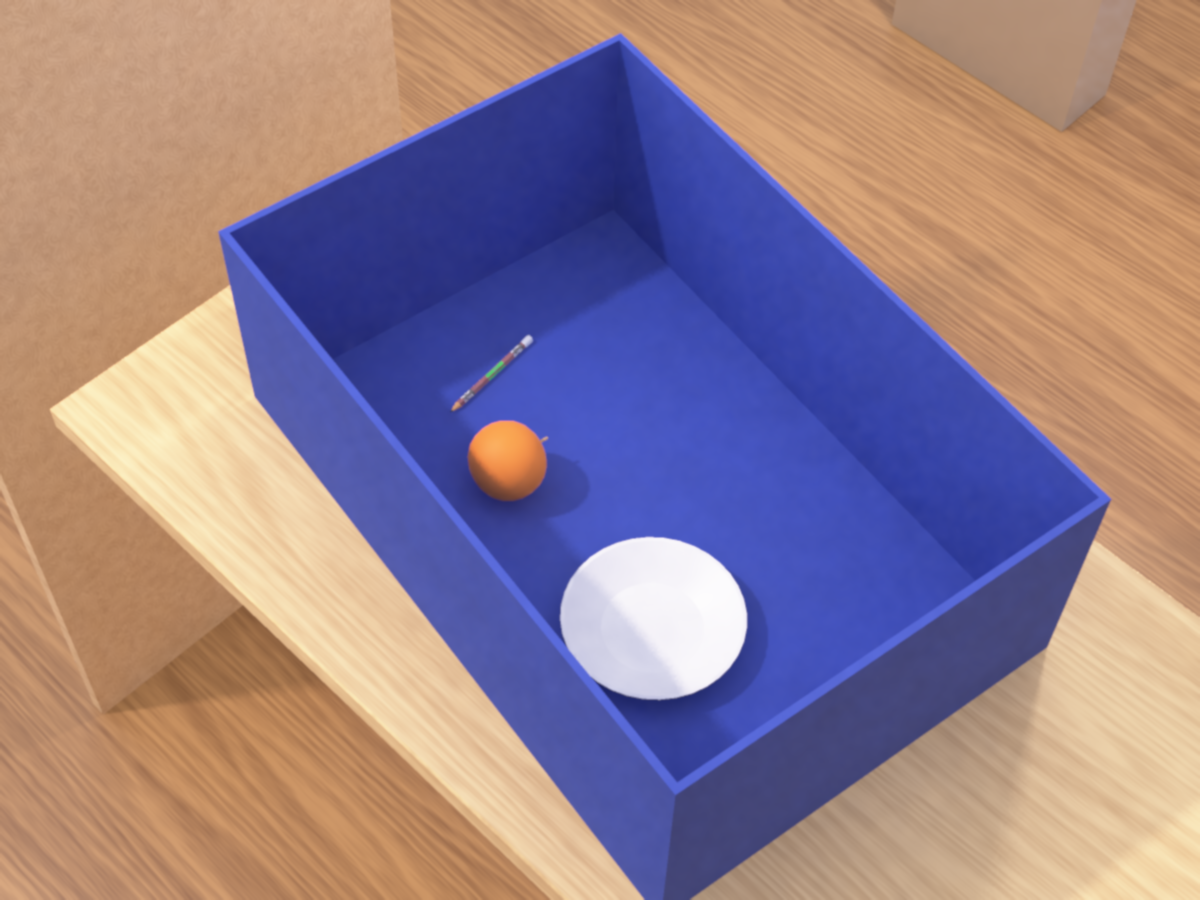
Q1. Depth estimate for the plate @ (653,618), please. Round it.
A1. Roughly 5 feet

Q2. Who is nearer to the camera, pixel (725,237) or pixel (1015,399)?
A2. Pixel (725,237)

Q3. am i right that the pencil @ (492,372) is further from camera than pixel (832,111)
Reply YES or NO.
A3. NO

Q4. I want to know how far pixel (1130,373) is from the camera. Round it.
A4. Roughly 9 feet

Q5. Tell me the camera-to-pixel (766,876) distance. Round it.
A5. Roughly 5 feet

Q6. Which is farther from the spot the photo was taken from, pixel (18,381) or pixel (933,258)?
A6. Pixel (933,258)

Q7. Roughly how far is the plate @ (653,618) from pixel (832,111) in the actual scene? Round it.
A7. Roughly 5 feet

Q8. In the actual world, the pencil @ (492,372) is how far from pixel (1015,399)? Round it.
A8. Roughly 4 feet

